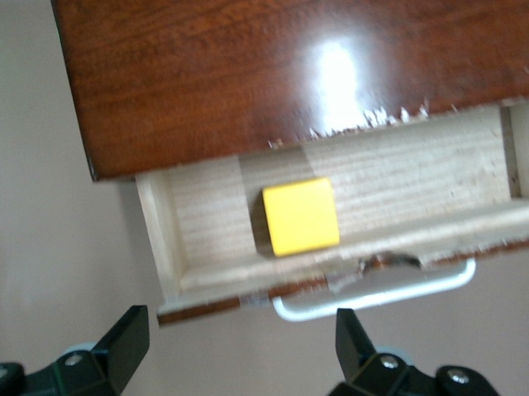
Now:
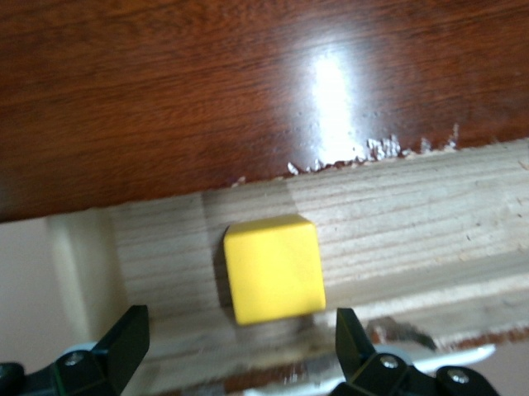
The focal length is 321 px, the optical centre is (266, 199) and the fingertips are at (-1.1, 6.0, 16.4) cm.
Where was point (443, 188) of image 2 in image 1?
[430, 155]
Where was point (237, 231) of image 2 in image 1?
[271, 188]
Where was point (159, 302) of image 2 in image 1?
[210, 250]
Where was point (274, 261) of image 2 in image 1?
[301, 207]
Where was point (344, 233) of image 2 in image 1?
[352, 192]
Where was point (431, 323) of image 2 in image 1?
[419, 251]
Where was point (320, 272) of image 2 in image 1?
[334, 215]
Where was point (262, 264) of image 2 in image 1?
[292, 210]
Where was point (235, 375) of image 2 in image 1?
[276, 287]
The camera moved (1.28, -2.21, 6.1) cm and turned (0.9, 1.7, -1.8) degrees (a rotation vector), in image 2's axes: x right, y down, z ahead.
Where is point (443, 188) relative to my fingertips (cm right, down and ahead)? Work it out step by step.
Same point in image 1: (430, 155)
Lens distortion: small
Without the rotation = (430, 155) rotated by (-0.9, -1.7, 1.8) degrees = (419, 166)
Parallax in x = 419 - 443 = -24 px
Pixels from centre = 419 - 266 = 153 px
Depth = (focal length * move right - pixels from centre * move ahead) / parallax = (321 * 1.28 - 153 * 6.1) / (-24) = (410.88 - 933.3) / (-24) = -522.42 / (-24) = 21.8 cm
Right of the camera = (x - centre x) * depth / focal length = (443 - 266) * 21.8 / 321 = 12.0 cm
Down from the camera = (y - centre y) * depth / focal length = (188 - 199) * 21.8 / 321 = -0.7 cm
From the fingertips = (right, down, depth) - fingertips = (12.0, -0.7, 21.8) - (-1.1, 6.0, 16.4) = (13.1, -6.7, 5.4) cm
Would closing now pinch that exact spot? no
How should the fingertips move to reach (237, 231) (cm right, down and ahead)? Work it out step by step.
Same point in image 1: (271, 188)
Lens distortion: small
Without the rotation = (271, 188) rotated by (-0.9, -1.7, 1.8) degrees = (262, 193)
Parallax in y = 193 - 231 = -38 px
Pixels from centre = 193 - 199 = -6 px
Depth = (focal length * move down - pixels from centre * move ahead) / parallax = (321 * (-2.21) - (-6) * 6.1) / (-38) = (-709.41 - (-36.6)) / (-38) = -672.81 / (-38) = 17.7 cm
Right of the camera = (x - centre x) * depth / focal length = (237 - 266) * 17.7 / 321 = -1.6 cm
Down from the camera = (y - centre y) * depth / focal length = (231 - 199) * 17.7 / 321 = 1.8 cm
From the fingertips = (right, down, depth) - fingertips = (-1.6, 1.8, 17.7) - (-1.1, 6.0, 16.4) = (-0.5, -4.2, 1.3) cm
Would closing now pinch that exact spot? no
